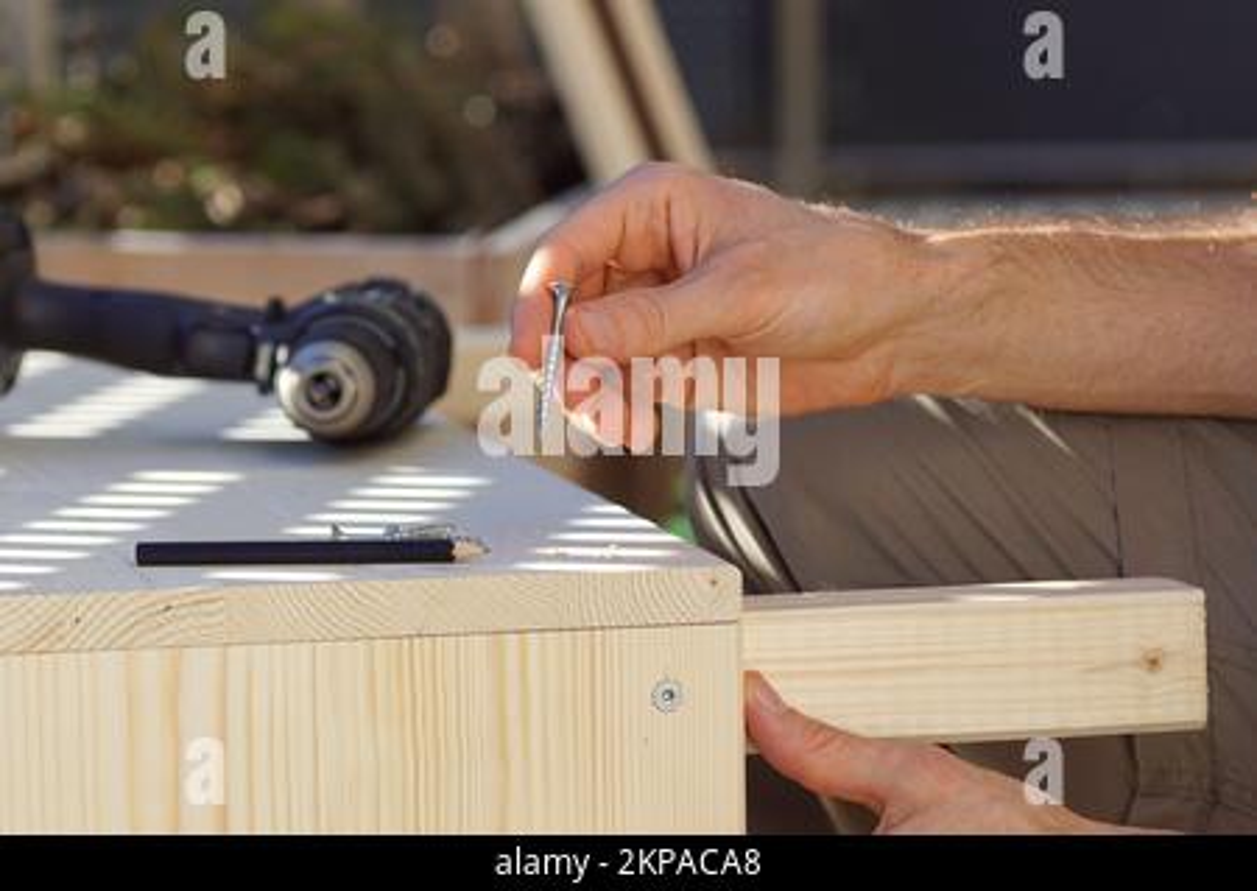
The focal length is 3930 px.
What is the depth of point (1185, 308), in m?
1.50
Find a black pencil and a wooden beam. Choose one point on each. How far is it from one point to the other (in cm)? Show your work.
Black pencil: pixel (305, 551), depth ≈ 124.5 cm
Wooden beam: pixel (990, 657), depth ≈ 128.6 cm
Offset across the image ≈ 22.3 cm
Depth offset = 128.6 - 124.5 = 4.1 cm
Straight-line distance = √(offset across the image² + depth offset²) = √(22.3² + 4.1²) = 22.7 cm
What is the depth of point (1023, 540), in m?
1.52
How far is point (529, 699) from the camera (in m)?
1.22
